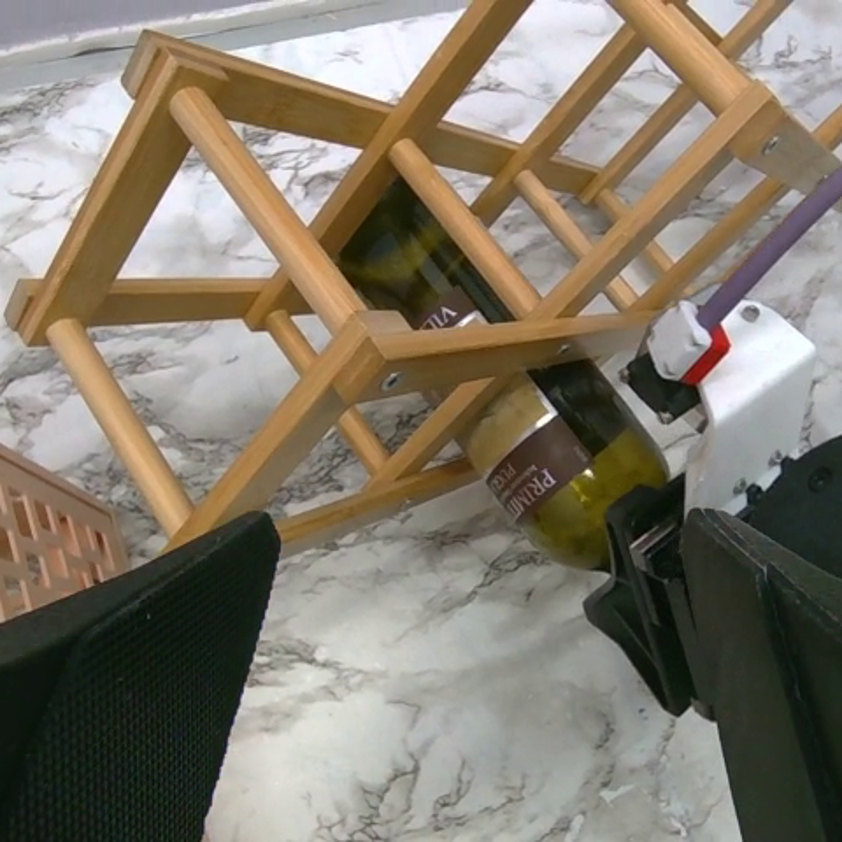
Operator: Is the horizontal gap from the wooden wine rack located at (195,88) to the right edge bigger than half the image width?
A) yes
B) no
Robot: A
Operator: Sweeping your eyes across from the left edge, would the wooden wine rack located at (195,88) be seen before or after the midpoint?
A) before
B) after
Robot: A
